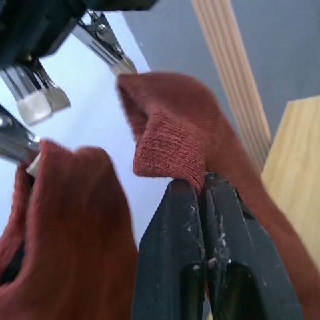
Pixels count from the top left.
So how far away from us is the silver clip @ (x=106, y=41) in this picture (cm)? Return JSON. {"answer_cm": 17.5}
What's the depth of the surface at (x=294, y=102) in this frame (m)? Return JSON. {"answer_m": 0.408}
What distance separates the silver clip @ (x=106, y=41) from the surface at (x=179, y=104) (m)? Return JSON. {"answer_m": 0.092}
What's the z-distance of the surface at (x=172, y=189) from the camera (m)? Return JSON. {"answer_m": 0.078}
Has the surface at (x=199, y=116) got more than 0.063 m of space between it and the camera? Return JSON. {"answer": true}
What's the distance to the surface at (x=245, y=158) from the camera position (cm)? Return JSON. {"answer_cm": 12.4}
